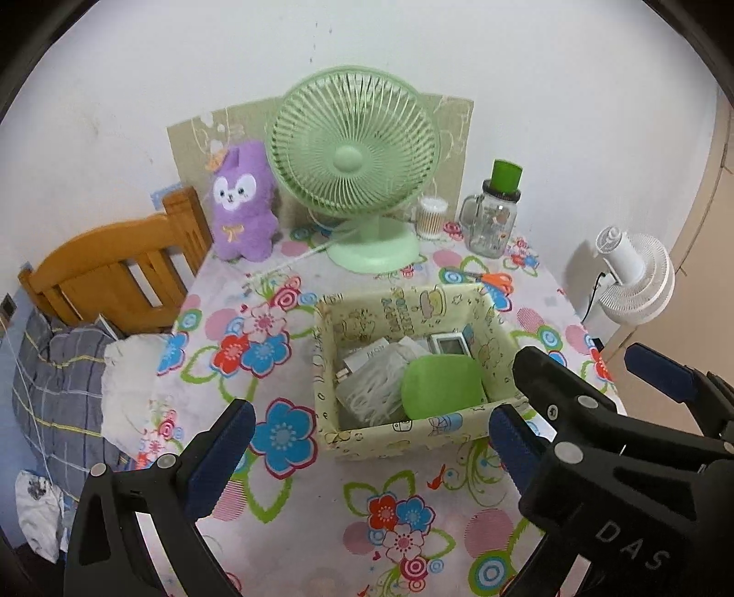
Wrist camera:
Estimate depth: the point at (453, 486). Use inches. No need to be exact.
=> 10
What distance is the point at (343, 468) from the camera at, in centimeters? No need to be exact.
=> 27
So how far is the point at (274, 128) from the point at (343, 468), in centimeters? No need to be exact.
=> 40
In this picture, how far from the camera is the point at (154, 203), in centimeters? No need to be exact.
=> 45
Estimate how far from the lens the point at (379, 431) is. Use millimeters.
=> 203
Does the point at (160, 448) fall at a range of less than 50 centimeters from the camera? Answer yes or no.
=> yes
